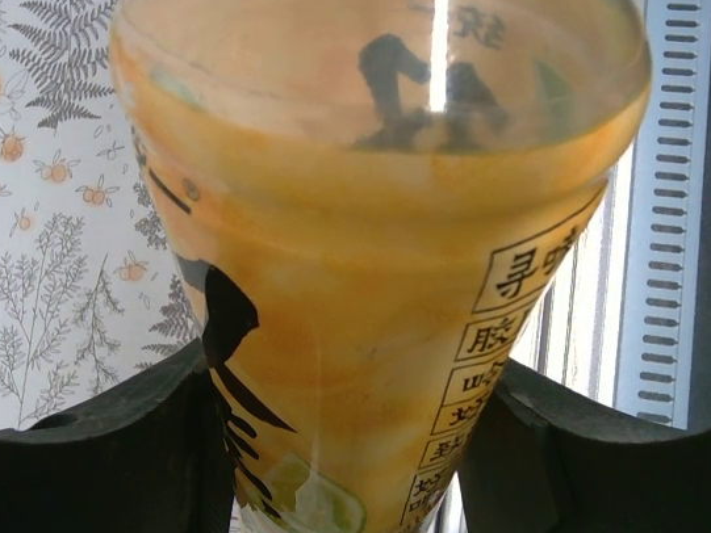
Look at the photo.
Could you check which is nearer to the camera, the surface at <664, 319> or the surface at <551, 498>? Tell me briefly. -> That's the surface at <551, 498>.
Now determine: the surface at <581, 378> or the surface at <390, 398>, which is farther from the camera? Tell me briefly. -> That would be the surface at <581, 378>.
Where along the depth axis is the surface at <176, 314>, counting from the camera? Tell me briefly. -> That's 0.338 m.
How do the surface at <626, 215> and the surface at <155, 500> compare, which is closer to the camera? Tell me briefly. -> The nearer one is the surface at <155, 500>.
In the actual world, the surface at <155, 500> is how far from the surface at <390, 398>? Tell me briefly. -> Roughly 0.039 m.
